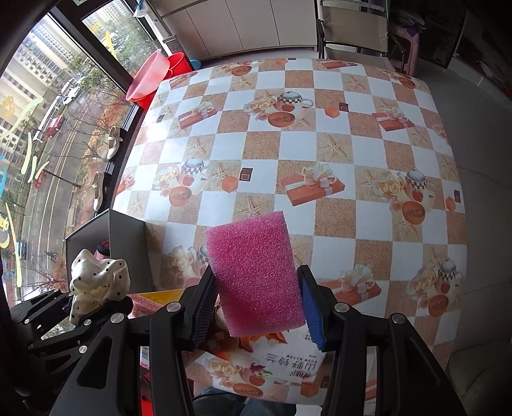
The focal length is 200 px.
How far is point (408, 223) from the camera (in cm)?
25.7
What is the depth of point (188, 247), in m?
0.326
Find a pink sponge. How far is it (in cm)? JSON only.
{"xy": [249, 253], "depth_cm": 10.4}
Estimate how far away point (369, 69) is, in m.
0.320
